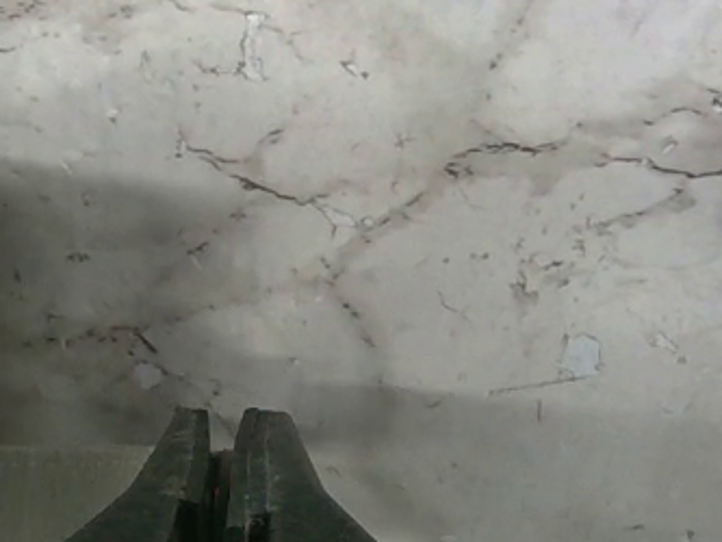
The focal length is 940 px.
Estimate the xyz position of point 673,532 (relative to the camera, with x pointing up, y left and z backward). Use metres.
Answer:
(-0.046, -0.055, -0.168)

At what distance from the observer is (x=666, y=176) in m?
0.159

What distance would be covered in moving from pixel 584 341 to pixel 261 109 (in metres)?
0.071

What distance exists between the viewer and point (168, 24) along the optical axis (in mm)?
173

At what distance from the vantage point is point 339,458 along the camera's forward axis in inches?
7.06

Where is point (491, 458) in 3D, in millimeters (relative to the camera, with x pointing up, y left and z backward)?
(-34, -23, -173)

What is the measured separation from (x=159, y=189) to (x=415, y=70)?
0.174 feet

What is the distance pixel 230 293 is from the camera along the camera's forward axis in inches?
7.03

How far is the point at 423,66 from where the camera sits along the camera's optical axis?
0.164 m

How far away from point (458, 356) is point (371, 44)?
0.057 meters

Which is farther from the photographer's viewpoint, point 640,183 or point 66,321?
point 66,321

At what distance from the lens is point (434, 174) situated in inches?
6.58

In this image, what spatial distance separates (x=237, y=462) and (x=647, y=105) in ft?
0.296

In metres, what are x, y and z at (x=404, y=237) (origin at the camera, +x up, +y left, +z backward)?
(0.006, -0.007, -0.170)

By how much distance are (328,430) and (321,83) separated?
64 millimetres

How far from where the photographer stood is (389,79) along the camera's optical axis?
0.166m

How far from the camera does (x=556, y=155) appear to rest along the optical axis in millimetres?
162

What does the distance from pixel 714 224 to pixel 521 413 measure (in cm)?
4.5

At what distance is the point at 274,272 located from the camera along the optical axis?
176 mm

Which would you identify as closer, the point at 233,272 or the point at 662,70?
the point at 662,70
